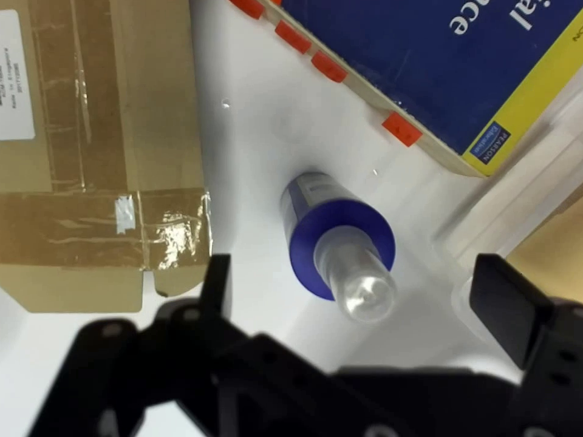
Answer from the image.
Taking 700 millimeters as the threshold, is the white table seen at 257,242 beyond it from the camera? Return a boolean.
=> false
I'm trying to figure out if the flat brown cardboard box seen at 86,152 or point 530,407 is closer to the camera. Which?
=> point 530,407
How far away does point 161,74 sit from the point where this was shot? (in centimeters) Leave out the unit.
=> 26.2
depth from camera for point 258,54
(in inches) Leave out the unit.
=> 12.7
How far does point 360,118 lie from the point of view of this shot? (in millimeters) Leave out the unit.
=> 340
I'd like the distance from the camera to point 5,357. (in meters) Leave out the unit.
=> 0.352
